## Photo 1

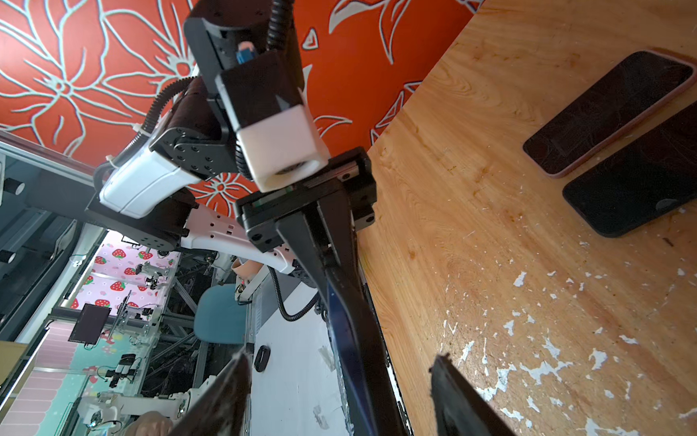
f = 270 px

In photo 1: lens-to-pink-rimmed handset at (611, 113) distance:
13in.
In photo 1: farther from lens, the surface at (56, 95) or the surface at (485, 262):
The surface at (56, 95).
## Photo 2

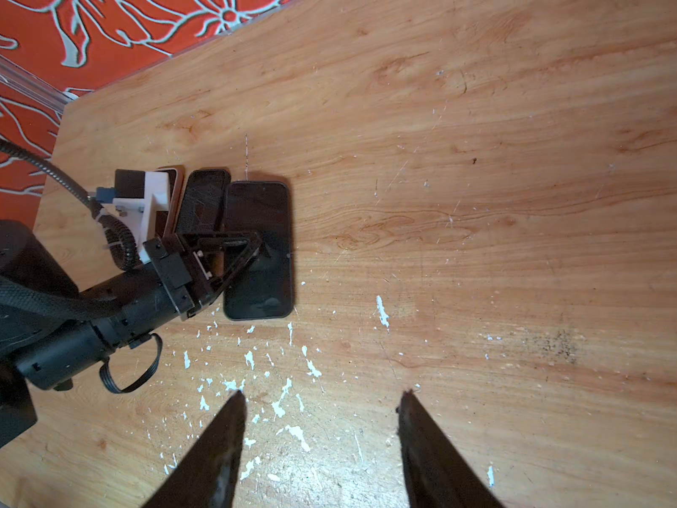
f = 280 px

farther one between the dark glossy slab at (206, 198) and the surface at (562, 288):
The dark glossy slab at (206, 198).
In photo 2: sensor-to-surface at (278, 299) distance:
12in.
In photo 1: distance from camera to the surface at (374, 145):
28in.
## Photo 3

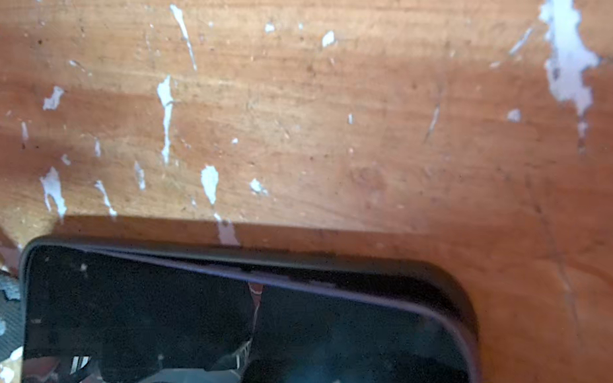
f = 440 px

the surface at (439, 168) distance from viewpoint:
4in.
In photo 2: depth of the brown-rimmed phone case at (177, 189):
16in.
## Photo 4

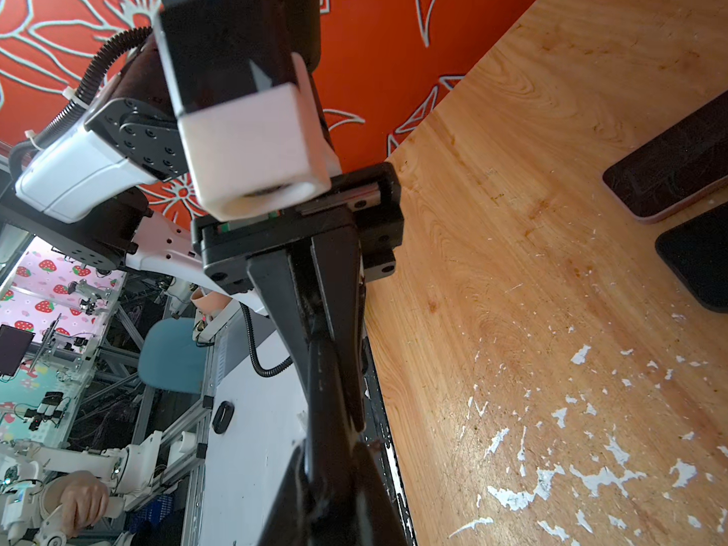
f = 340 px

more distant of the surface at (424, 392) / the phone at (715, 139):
The surface at (424, 392).
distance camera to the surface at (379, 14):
22in.
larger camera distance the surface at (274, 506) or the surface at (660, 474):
The surface at (660, 474).
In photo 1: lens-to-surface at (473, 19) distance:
23in.
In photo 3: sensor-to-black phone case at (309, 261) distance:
4in.
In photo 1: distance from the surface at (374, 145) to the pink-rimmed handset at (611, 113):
18in.
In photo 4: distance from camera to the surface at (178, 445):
34in.
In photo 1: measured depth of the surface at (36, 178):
28in.
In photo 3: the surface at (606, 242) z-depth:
3in.
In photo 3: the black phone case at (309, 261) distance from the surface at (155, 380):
2in.
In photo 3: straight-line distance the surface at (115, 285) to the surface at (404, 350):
3in.
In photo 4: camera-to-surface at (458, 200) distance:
20in.
